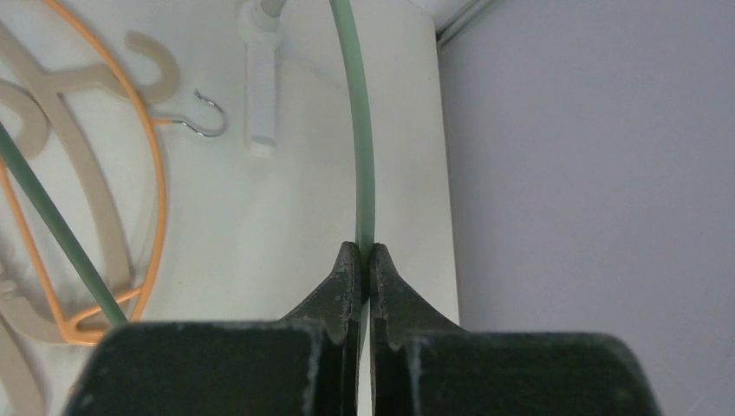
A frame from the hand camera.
1. What's the distance from my viewpoint to pixel (164, 172)?
[a] 370 mm
[b] 163 mm
[c] 558 mm
[d] 246 mm
[a]
2. Which is the more distant of pixel (620, 87) and pixel (81, 238)?
[a] pixel (620, 87)
[b] pixel (81, 238)
[a]
3. Pixel (584, 100) is how far from the camera?
[a] 326 mm
[b] 209 mm
[c] 793 mm
[d] 508 mm
[d]
4. Estimate the camera's range to pixel (134, 188).
[a] 350 mm
[b] 540 mm
[c] 227 mm
[a]
5. What distance is pixel (660, 187) from the camera at?
[a] 416 mm
[b] 266 mm
[a]
6. Estimate the camera's range to pixel (176, 83).
[a] 787 mm
[b] 1540 mm
[c] 402 mm
[c]
